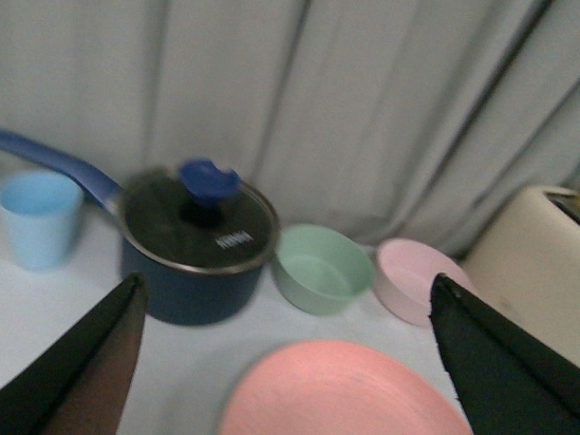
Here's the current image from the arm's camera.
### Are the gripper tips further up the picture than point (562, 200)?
no

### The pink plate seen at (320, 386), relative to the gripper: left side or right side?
right

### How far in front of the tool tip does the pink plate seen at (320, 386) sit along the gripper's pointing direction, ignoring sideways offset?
0.165 meters

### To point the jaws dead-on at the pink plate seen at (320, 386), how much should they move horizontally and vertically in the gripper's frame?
right by 0.064 meters and down by 0.283 meters

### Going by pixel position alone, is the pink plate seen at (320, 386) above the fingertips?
no

